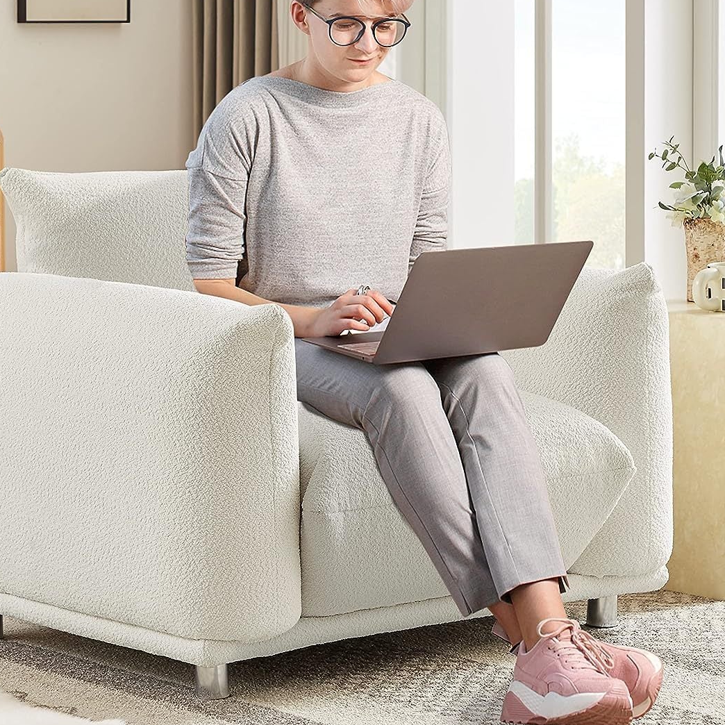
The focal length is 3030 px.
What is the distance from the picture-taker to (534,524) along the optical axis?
406cm

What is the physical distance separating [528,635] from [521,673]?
0.07 meters

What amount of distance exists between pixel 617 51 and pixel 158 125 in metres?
1.57

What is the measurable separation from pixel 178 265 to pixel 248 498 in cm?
100

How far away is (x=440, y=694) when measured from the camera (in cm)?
422

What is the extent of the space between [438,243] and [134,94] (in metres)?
3.22

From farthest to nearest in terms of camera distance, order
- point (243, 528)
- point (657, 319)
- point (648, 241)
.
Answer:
point (648, 241), point (657, 319), point (243, 528)

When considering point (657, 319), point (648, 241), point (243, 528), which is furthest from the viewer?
point (648, 241)

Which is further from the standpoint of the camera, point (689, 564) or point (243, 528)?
point (689, 564)

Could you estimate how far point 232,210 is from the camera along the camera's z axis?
4538 millimetres

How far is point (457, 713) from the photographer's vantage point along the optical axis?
407cm

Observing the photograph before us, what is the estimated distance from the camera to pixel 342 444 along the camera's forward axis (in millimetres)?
4179

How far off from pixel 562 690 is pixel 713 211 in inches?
72.9

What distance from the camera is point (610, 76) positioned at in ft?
23.0

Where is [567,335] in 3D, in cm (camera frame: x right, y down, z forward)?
(33, -4, 483)

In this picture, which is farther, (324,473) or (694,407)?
(694,407)

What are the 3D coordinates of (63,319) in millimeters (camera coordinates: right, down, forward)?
(-429, -61, 4348)

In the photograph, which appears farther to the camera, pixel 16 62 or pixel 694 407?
pixel 16 62

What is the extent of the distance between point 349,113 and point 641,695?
3.84 ft

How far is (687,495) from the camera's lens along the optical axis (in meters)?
5.31

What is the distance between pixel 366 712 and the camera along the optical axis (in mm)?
4087

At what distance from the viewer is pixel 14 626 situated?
4.89 meters

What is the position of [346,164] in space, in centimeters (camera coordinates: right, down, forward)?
(-2, -30, 466)
